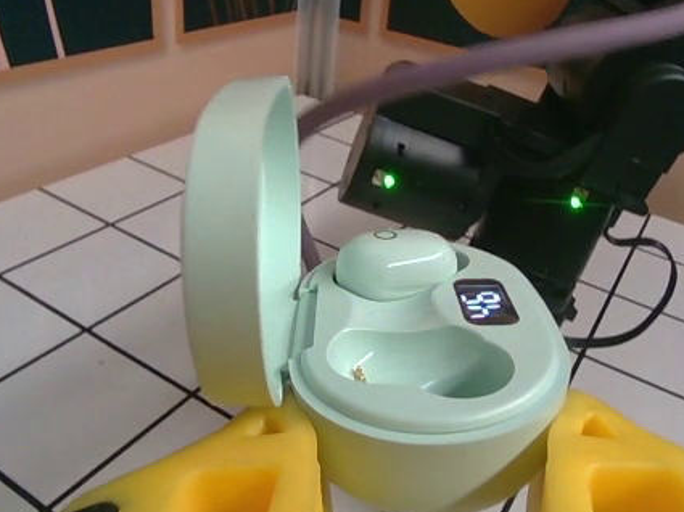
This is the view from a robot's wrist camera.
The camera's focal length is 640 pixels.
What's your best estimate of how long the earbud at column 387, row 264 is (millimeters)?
approximately 21 millimeters

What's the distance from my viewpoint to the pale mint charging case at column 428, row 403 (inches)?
approximately 3.2 inches

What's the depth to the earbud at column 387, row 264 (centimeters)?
approximately 10.6 centimeters

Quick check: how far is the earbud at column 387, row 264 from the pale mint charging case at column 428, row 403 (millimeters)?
approximately 31 millimeters

